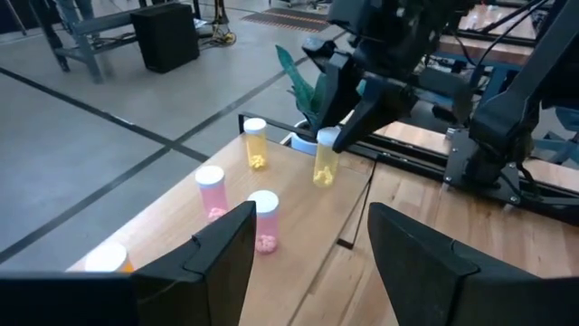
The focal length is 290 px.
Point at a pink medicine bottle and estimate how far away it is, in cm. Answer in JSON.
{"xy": [210, 175], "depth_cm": 27.7}
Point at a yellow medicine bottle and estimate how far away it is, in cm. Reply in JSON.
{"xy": [327, 157], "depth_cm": 32.2}
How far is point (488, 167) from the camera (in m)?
0.524
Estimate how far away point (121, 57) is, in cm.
337.1
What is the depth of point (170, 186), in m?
1.780
